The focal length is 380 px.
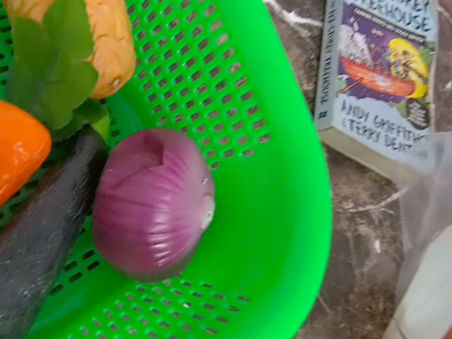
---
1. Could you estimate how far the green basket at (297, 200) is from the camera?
Depth: 18.8 cm.
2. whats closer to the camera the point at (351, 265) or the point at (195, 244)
The point at (195, 244) is closer.
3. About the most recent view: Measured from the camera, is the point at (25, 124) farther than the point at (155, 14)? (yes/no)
No
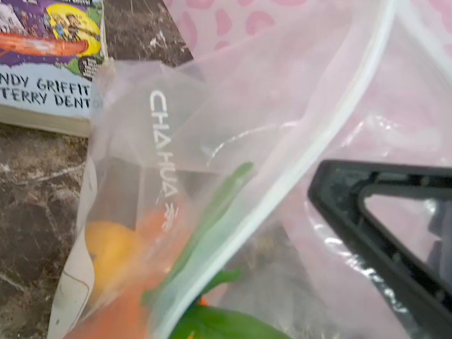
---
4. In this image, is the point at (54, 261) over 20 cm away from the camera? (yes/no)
Yes
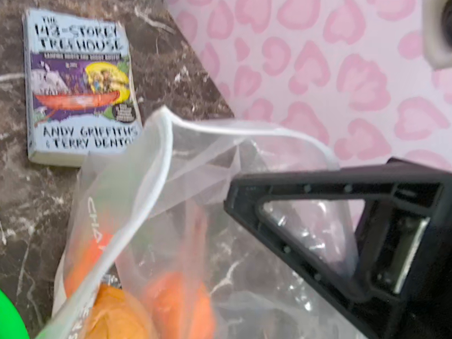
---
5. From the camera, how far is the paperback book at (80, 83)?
Its depth is about 43.5 cm.
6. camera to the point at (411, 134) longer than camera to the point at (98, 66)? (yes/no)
Yes
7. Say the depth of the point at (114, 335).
The point at (114, 335) sits about 25.0 cm away.
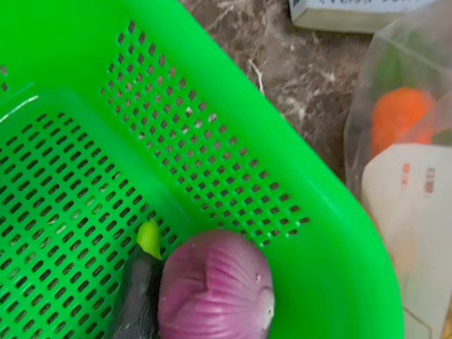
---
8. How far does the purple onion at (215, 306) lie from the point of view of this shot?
About 18.0 cm from the camera.
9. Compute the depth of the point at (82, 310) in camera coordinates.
Its depth is about 21.4 cm.
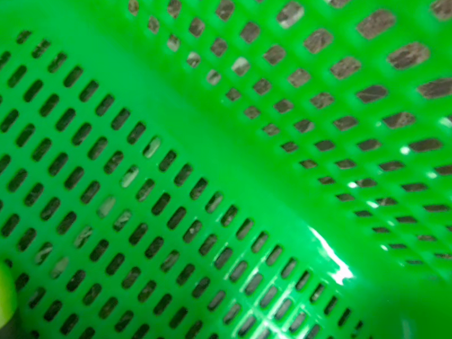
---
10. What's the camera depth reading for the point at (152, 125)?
It's roughly 11.9 cm from the lens.
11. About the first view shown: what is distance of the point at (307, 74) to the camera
Depth: 36.4 cm.
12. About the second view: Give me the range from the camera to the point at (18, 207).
About 28.3 cm from the camera.
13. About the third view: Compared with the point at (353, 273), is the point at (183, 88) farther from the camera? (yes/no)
Yes
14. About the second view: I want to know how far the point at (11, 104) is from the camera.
Somewhere near 28.9 cm.
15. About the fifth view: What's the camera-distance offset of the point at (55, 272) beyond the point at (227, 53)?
Just about 2.2 cm.
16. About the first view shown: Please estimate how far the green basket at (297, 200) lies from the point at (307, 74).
Just about 20.4 cm.
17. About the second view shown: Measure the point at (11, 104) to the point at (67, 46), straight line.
Around 9.3 cm.
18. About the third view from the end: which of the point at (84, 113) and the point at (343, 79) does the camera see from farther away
The point at (343, 79), by depth.
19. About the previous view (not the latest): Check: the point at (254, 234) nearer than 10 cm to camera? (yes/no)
No
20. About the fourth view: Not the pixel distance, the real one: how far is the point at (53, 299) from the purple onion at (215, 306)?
The distance is about 10.1 cm.
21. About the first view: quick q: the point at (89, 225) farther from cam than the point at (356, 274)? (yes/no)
No
